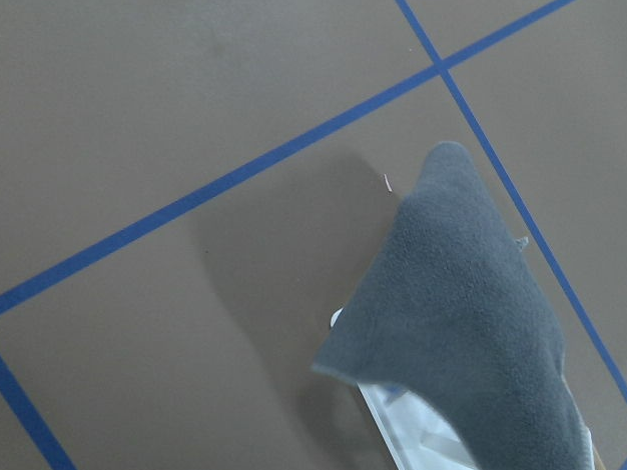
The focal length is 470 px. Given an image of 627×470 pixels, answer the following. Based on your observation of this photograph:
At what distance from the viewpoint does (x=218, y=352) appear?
309 millimetres

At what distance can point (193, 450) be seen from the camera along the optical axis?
0.964 feet

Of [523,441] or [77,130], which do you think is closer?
[523,441]

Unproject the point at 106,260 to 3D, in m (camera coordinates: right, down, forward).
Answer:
(-0.130, 0.016, 0.294)

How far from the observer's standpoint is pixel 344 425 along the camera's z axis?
332 millimetres

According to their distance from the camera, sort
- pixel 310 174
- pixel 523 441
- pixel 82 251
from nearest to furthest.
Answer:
pixel 523 441, pixel 82 251, pixel 310 174

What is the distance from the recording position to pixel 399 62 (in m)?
0.40

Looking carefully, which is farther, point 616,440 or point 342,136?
point 616,440

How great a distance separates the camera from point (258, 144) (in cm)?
34.3

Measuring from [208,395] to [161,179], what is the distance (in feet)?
0.48

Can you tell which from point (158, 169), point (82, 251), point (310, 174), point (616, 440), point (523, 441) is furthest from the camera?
point (616, 440)

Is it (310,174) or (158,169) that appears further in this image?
(310,174)

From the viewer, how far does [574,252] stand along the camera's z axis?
439 mm

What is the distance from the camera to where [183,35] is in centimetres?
33.6

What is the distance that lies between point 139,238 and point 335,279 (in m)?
0.14

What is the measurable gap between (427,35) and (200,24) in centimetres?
20.0

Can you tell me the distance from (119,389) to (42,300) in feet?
0.23

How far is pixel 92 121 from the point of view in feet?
1.00

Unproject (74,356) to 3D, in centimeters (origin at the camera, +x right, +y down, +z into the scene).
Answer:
(-14.3, 7.3, 27.9)

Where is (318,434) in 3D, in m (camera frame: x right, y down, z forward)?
(0.003, 0.139, 0.324)

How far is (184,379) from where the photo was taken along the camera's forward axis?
0.30 metres

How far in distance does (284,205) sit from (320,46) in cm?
13.6

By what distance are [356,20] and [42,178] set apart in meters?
0.27
